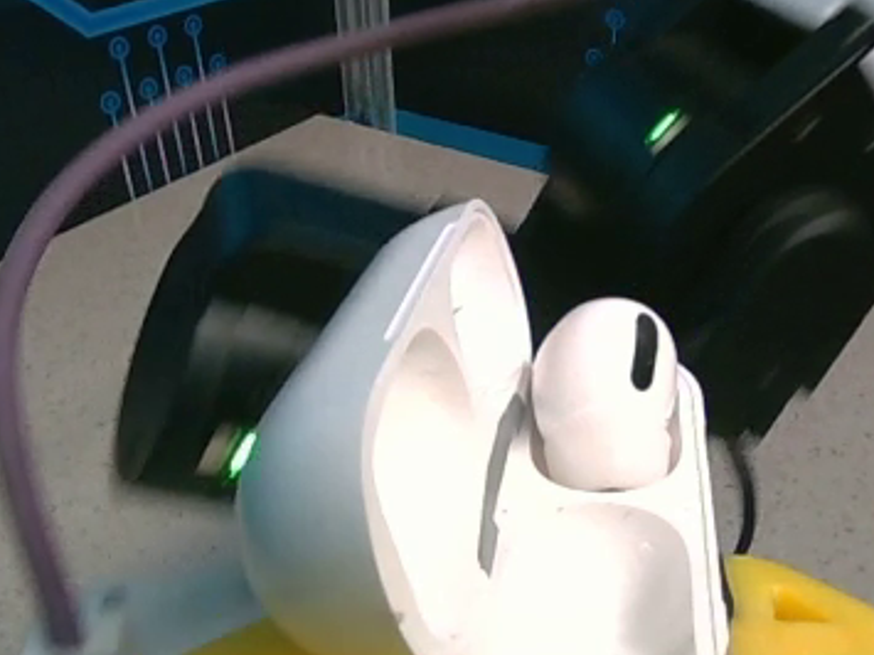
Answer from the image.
In the depth comparison of the white earbud and the white charging case, the closer one is the white charging case.
Side to side, the width of the white earbud is about 0.5 in.
